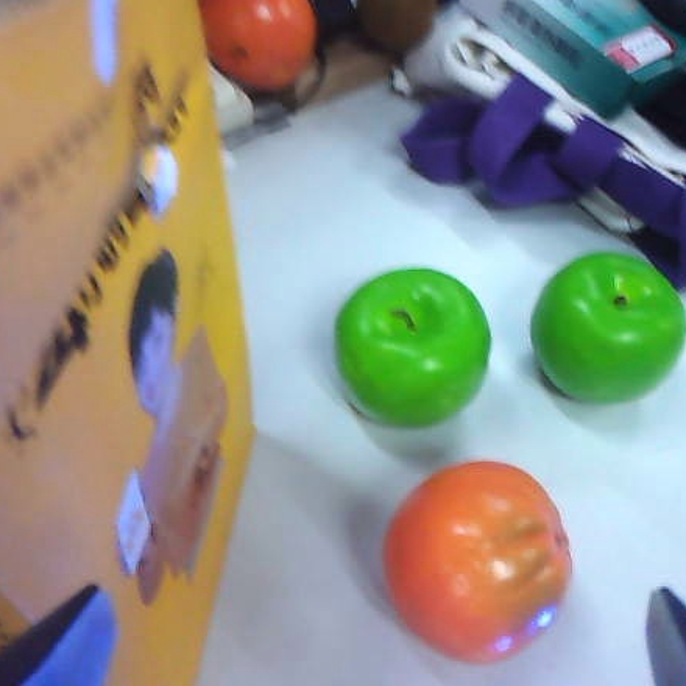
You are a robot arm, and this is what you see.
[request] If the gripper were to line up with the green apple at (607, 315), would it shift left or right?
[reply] right
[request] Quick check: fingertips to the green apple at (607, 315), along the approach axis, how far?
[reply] 243 millimeters
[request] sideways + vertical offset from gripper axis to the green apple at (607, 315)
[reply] right by 87 millimeters and down by 92 millimeters
